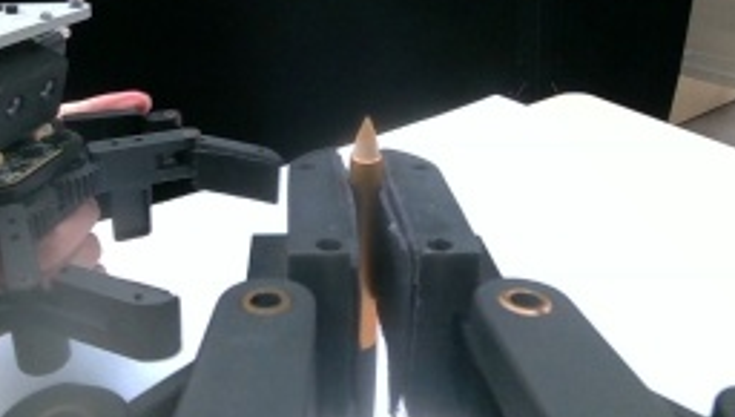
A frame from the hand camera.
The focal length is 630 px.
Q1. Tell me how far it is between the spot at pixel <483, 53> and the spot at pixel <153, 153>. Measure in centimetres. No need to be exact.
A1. 138 centimetres

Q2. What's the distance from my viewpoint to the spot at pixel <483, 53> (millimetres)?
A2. 1544 millimetres

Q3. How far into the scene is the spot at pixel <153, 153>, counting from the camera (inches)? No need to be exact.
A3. 10 inches

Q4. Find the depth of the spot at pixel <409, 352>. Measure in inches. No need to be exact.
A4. 3 inches

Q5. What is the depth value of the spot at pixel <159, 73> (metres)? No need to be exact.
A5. 1.18 metres

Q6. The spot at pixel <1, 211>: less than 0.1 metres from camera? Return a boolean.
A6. false

